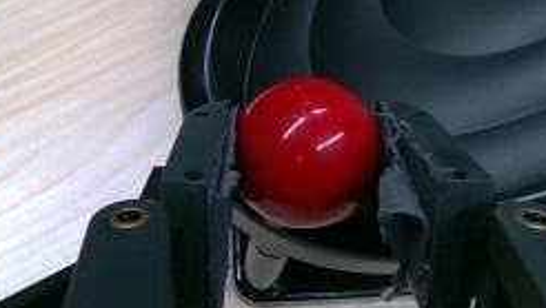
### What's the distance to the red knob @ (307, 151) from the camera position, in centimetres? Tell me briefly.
The z-distance from the camera to the red knob @ (307, 151) is 9.1 cm.

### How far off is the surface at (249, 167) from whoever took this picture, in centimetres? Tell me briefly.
The camera sees the surface at (249, 167) at a depth of 9.5 cm.

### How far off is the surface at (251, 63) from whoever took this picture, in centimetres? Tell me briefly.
Relative to the camera, the surface at (251, 63) sits at a depth of 14.0 cm.

